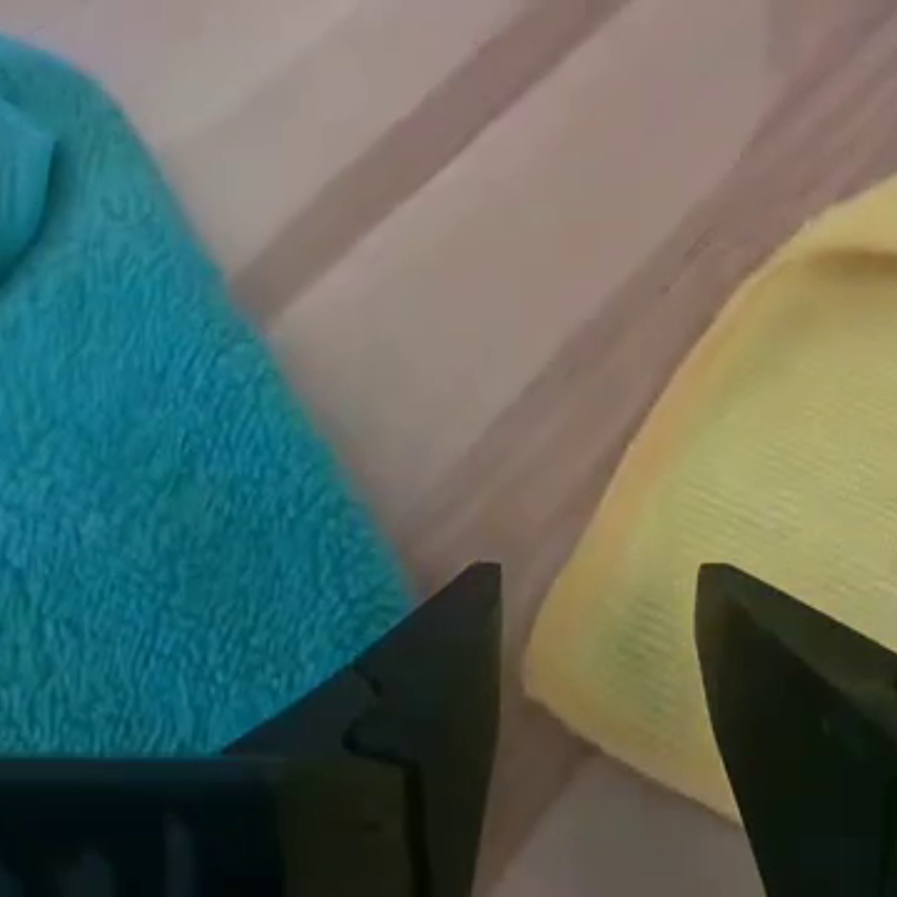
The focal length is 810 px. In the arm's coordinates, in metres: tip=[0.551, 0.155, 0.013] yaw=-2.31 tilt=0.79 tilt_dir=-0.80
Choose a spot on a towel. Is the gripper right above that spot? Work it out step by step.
Towel: at (58, 561)
Where the gripper would land: (590, 619)
Error right in the picture ≈ -0.080 m
Error up in the picture ≈ 0.007 m
Picture right, in the arm's axes = (cos(yaw), sin(yaw)) = (cos(-2.31), sin(-2.31)) = (-0.674, -0.739)
Picture up, in the arm's axes = (-sin(yaw), cos(yaw)) = (0.739, -0.674)
Move = error right * picture right + error up * picture up = -0.080 * (-0.674, -0.739) + 0.007 * (0.739, -0.674) = (0.059, 0.054) m
New position = tip + move = (0.551, 0.155) + (0.059, 0.054) = (0.610, 0.209) m
Length of the move = sqrt(0.059^2 + 0.054^2) = 0.080 m
Lined up (within 0.02 m)? 0.080 >= 0.02, so no
